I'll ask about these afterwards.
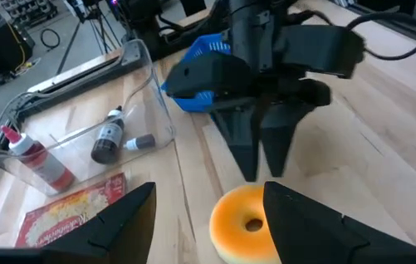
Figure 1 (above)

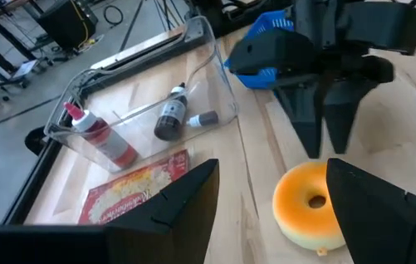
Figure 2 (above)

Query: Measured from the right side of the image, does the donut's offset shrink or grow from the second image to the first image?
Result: grow
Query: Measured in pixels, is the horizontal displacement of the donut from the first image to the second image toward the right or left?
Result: right
